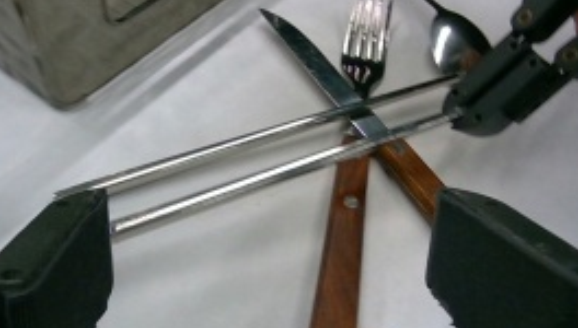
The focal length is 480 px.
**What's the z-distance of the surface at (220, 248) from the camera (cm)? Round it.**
19 centimeters

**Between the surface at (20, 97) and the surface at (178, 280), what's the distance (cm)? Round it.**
13 centimeters

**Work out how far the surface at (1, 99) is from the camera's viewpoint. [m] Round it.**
0.22 meters

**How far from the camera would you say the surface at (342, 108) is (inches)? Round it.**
9 inches

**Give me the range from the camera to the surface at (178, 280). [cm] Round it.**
18 centimeters

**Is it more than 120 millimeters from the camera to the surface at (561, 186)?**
yes

